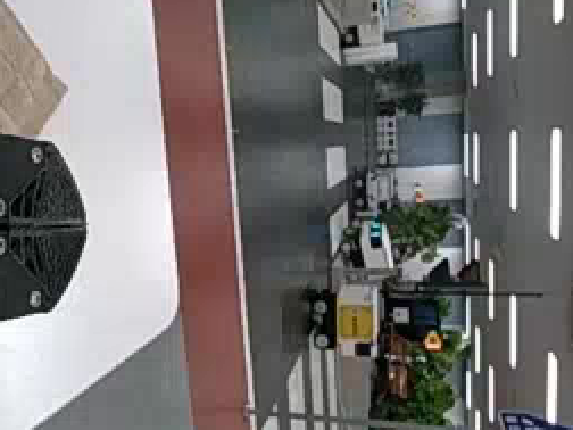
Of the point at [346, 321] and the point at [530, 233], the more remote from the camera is the point at [530, 233].
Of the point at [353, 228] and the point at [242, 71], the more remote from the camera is the point at [353, 228].
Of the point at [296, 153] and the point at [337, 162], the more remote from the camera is the point at [337, 162].
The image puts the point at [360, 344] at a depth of 17.2 feet.
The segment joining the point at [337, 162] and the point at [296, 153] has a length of 8.8 feet.
